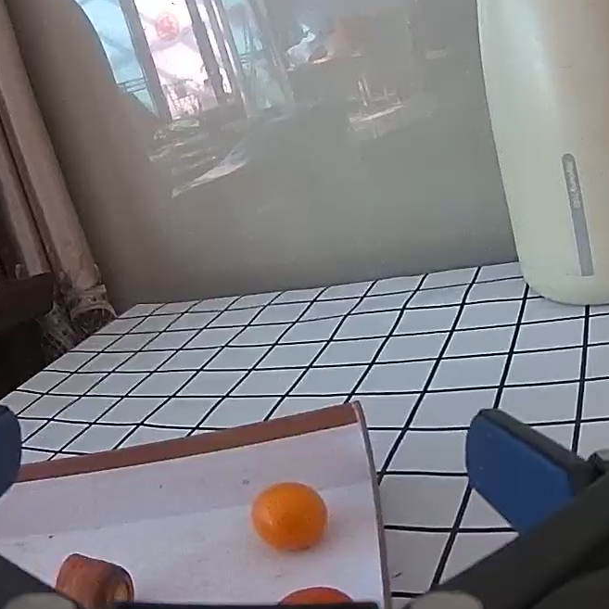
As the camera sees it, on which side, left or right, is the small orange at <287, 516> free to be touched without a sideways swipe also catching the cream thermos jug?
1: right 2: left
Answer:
2
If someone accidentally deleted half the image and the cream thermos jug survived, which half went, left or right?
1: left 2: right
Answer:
1
